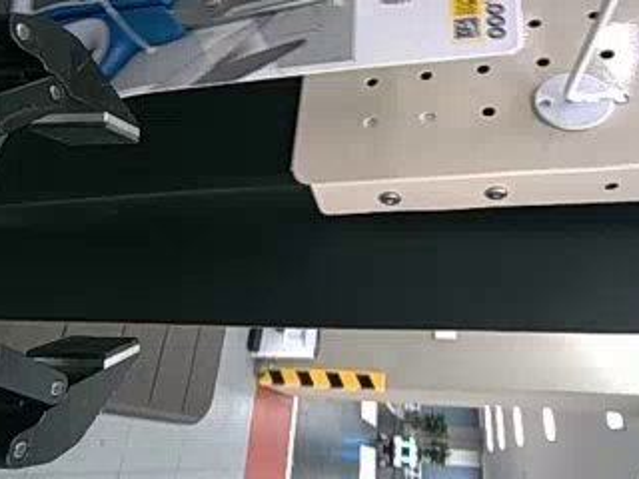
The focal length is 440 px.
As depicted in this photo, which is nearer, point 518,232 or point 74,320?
point 518,232

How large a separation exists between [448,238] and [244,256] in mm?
112

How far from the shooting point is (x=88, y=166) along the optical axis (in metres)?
0.275

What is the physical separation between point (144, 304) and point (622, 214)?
0.842 ft

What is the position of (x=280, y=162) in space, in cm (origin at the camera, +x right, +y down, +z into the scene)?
(-2.1, -4.2, 23.9)

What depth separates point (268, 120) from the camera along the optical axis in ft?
0.855

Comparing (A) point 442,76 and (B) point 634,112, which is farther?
(A) point 442,76

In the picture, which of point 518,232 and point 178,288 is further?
point 178,288

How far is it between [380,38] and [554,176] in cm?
10.7

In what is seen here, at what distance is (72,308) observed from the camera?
0.847 feet

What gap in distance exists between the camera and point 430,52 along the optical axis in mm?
139

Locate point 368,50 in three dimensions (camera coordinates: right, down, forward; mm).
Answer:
(16, -64, 145)

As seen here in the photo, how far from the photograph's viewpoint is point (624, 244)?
204mm

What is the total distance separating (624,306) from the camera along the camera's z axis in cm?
19.4

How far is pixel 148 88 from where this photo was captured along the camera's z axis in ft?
0.545

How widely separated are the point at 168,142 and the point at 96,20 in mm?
102

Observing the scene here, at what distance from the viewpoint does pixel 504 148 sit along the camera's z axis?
0.202m
